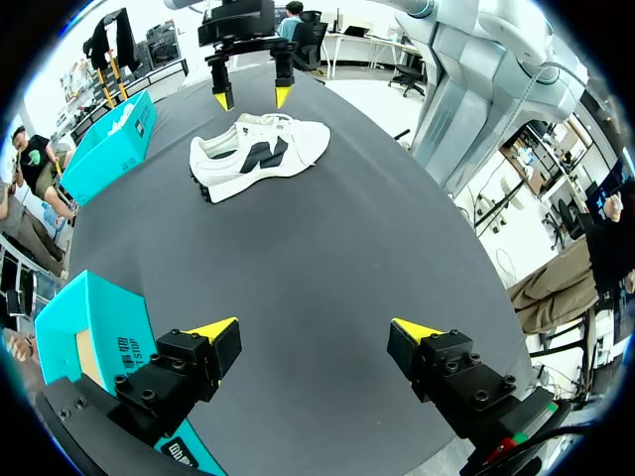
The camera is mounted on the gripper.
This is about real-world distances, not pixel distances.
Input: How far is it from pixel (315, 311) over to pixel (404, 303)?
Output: Around 5.5 inches.
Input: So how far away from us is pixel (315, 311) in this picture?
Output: Around 11.3 inches.
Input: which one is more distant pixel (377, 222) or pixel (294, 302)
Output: Pixel (377, 222).
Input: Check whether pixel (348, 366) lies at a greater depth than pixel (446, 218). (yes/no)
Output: No.
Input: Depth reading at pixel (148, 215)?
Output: Around 13.3 inches.
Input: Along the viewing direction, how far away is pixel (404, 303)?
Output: Around 11.8 inches.
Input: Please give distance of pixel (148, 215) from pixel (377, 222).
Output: Around 18.3 inches.
